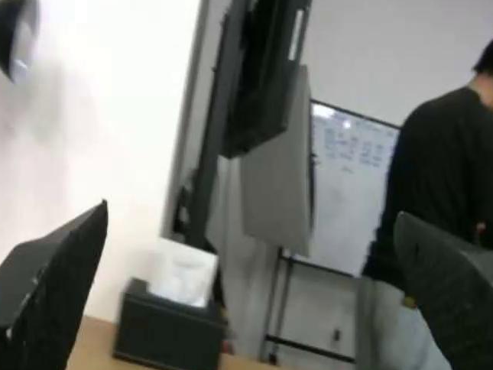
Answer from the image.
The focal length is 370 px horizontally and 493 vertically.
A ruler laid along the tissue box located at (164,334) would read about 7.6in.
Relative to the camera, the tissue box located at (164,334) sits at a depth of 27.1in.
